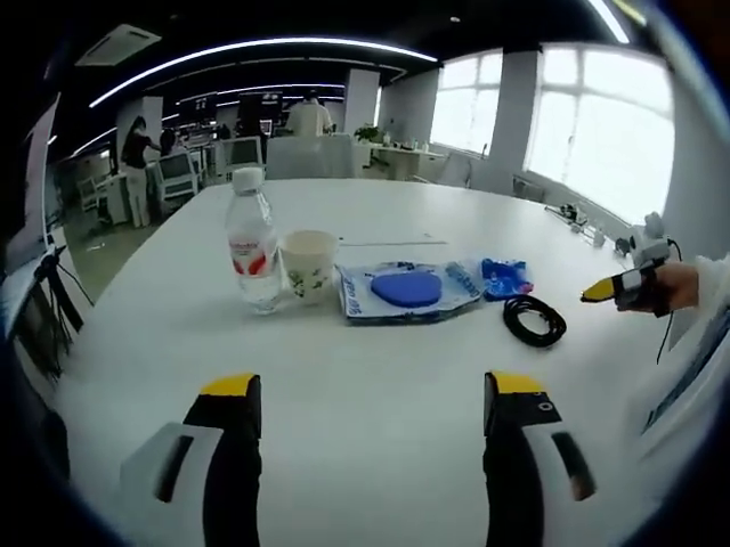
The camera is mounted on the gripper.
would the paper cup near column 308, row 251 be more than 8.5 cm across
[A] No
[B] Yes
[A]
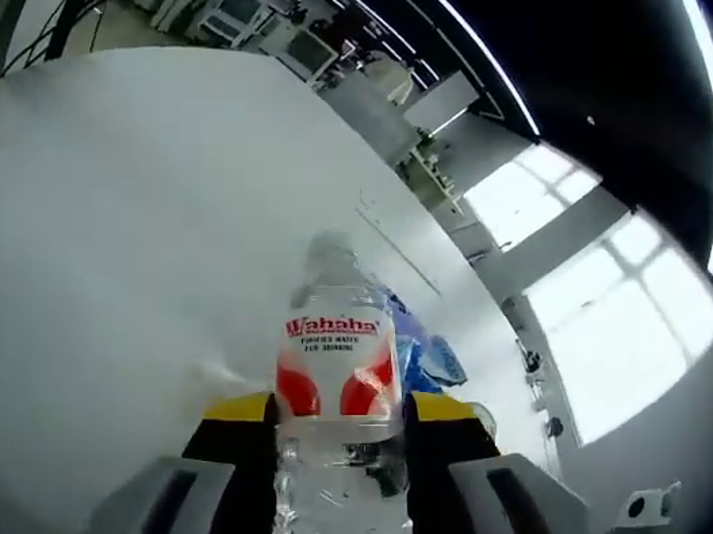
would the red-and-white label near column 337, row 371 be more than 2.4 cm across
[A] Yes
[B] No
[A]
